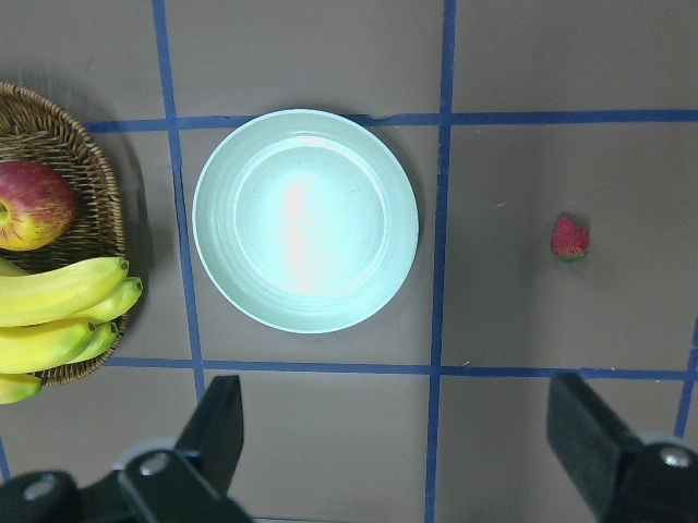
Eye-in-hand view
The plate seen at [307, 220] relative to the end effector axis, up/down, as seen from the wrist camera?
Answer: 1.1 cm up
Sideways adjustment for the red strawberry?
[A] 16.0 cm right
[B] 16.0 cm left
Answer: [A] 16.0 cm right
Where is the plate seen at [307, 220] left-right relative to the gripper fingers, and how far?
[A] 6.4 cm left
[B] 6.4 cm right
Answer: [A] 6.4 cm left
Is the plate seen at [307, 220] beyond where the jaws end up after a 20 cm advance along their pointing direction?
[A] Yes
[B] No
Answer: [A] Yes
